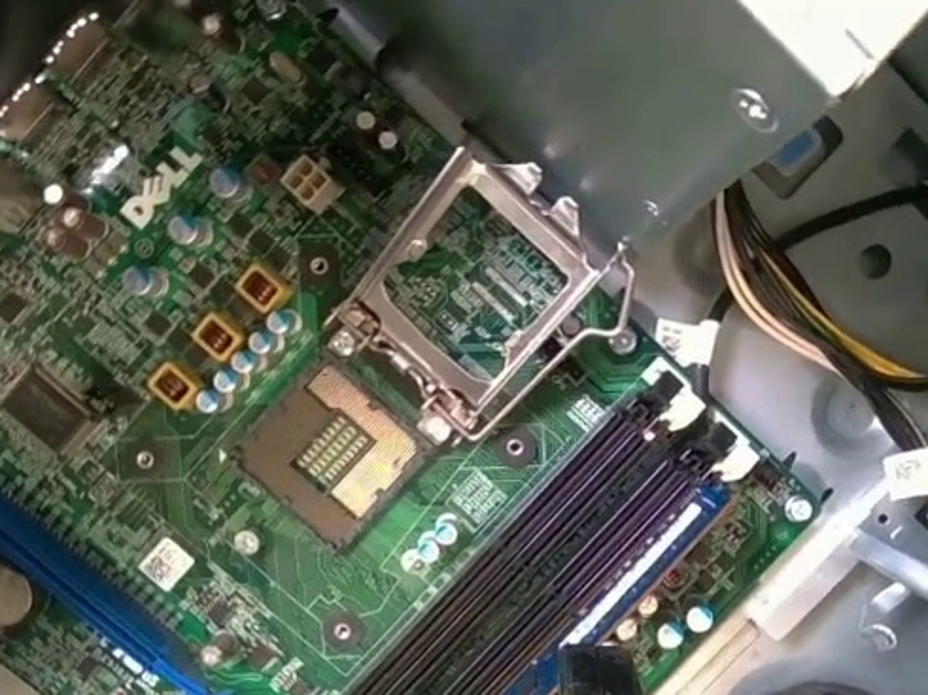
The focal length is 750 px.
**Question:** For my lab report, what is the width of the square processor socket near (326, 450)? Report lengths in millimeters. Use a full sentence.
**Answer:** The true width of the square processor socket near (326, 450) is 41 millimeters.

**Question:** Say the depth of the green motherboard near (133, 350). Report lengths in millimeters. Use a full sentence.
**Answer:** The green motherboard near (133, 350) appears at a camera distance of 210 millimeters.

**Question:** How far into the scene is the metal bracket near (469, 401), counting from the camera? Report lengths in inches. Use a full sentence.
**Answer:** The distance from the camera to the metal bracket near (469, 401) is 8 inches.

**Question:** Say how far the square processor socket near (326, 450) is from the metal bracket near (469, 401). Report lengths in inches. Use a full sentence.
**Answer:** The square processor socket near (326, 450) and the metal bracket near (469, 401) sit about 2 inches from each other.

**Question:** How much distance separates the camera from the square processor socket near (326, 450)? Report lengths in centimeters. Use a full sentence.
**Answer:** In camera coordinates, the square processor socket near (326, 450) has a depth of 21 centimeters.

